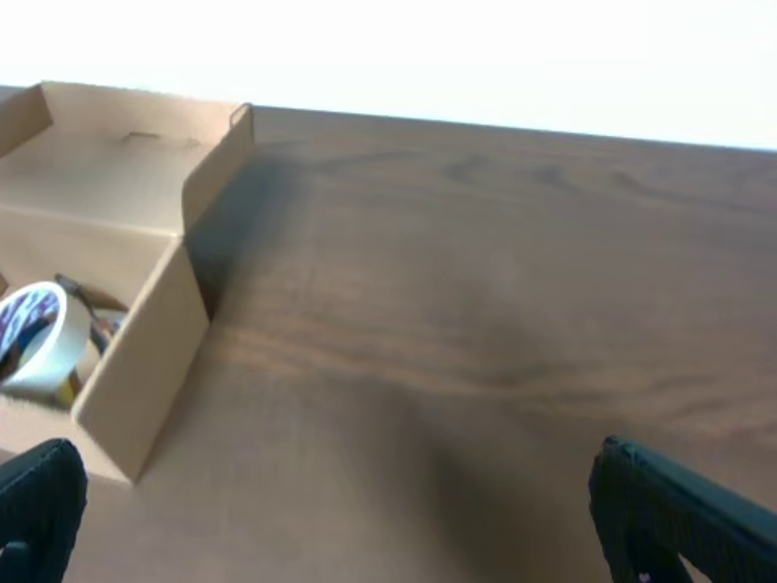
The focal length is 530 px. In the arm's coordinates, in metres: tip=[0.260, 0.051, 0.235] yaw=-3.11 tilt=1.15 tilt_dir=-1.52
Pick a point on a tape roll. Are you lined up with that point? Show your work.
Tape roll: at (39, 313)
Spot straight below the gripper: below the image
Gap right in the image ≈ -0.222 m
Gap up in the image ≈ 0.199 m
Image right, in the arm's axes = (cos(yaw), sin(yaw)) = (cos(-3.11), sin(-3.11)) = (-1.000, -0.032)
Image up, in the arm's axes = (-sin(yaw), cos(yaw)) = (0.032, -1.000)
Move = gap right · image right + gap up · image up = -0.222 · (-1.000, -0.032) + 0.199 · (0.032, -1.000) = (0.228, -0.192) m
New position = tip + move = (0.260, 0.051) + (0.228, -0.192) = (0.488, -0.141) m
Length of the move = √(0.228² + (-0.192)²) = 0.298 m
Lined up (within 0.02 m)? 0.298 ≥ 0.02, so no
